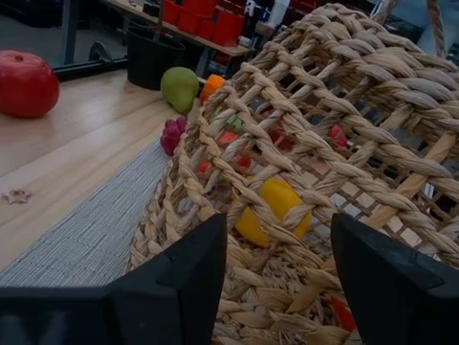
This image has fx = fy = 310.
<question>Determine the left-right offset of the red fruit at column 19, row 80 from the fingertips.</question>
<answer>left 298 millimetres</answer>
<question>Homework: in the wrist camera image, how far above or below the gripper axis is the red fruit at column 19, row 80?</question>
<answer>up 34 millimetres</answer>
